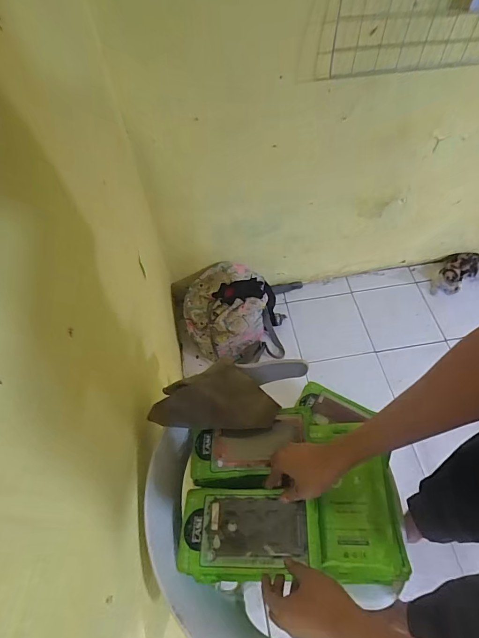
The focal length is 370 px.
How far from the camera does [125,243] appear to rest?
1.26 metres

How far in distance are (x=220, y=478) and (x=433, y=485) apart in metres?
0.56

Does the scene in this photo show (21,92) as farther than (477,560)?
Yes

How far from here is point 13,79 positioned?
826 millimetres

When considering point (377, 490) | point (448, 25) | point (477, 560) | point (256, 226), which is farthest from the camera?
point (256, 226)

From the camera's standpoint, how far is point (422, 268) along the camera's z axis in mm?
1634

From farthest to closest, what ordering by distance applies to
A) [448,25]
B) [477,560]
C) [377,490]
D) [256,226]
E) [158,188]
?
[256,226]
[158,188]
[448,25]
[477,560]
[377,490]

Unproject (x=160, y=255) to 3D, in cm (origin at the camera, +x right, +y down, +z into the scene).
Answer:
(-29.0, -23.3, 134.6)

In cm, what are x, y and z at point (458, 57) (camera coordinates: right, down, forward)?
(54.4, -65.1, 91.3)

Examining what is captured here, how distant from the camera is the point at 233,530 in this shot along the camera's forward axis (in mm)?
559

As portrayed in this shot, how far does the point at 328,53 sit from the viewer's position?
2.856ft

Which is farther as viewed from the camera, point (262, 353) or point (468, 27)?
point (262, 353)

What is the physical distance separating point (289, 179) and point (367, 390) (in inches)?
32.87

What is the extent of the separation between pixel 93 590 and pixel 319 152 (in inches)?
44.53

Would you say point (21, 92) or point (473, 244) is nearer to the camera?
point (21, 92)

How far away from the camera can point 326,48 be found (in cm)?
85.0

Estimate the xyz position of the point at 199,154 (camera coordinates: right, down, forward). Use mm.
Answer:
(-112, -461, 1027)

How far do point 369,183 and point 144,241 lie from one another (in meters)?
0.80

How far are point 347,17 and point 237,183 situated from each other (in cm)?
48.9

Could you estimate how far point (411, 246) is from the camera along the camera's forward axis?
5.123 feet

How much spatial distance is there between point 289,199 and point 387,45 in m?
0.49

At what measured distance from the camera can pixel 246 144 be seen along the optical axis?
1.02 meters

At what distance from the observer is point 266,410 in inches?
25.21
